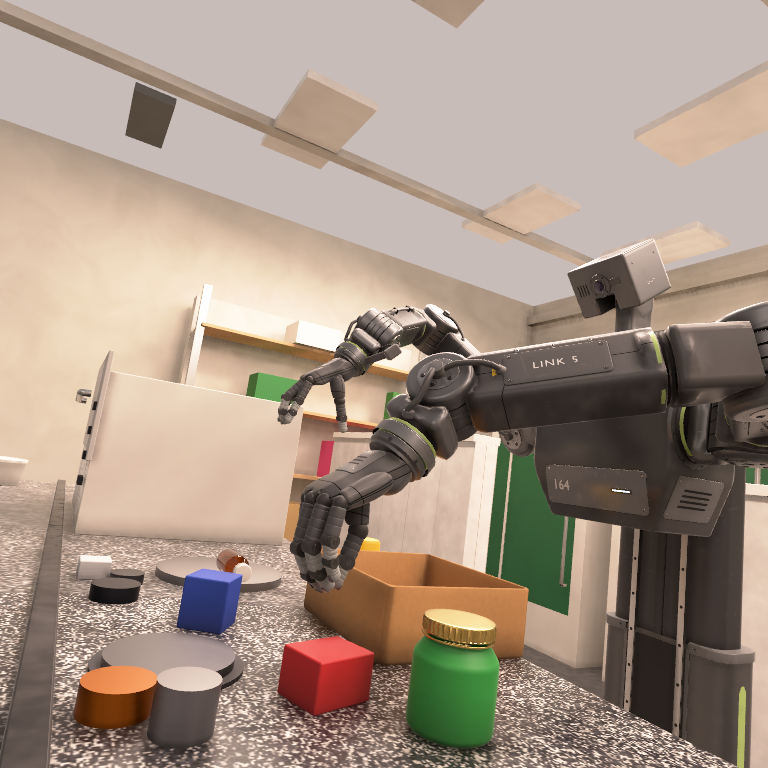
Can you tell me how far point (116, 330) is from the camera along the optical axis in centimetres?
425.2

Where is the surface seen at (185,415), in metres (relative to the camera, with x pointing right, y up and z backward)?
(-0.419, -0.067, -1.173)

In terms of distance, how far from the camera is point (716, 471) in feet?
2.738

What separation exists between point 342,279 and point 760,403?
4938 millimetres

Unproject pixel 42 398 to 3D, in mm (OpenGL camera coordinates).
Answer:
(-2450, -104, -3983)

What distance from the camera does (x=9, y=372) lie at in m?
3.896

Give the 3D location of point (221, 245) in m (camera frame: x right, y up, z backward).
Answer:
(-1.375, 1.172, -4.698)

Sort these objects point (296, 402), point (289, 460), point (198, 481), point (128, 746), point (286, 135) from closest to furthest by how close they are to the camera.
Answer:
point (128, 746), point (296, 402), point (198, 481), point (289, 460), point (286, 135)

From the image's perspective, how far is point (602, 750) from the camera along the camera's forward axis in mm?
443

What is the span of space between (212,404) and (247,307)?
372.4cm

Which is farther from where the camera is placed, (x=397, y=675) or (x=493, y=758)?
(x=397, y=675)

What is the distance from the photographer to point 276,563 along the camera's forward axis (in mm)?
1041

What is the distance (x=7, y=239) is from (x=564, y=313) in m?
4.991

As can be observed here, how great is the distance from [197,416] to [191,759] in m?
0.894

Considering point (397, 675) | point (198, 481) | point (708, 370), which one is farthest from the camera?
point (198, 481)

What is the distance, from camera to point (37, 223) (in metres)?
4.044

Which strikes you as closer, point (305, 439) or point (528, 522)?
point (528, 522)

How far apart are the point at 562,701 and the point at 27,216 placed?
4689 millimetres

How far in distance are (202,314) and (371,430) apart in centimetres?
180.3

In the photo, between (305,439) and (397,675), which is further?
(305,439)

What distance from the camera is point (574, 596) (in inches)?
146.28

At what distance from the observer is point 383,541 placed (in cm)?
344.9

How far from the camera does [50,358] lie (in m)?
4.025
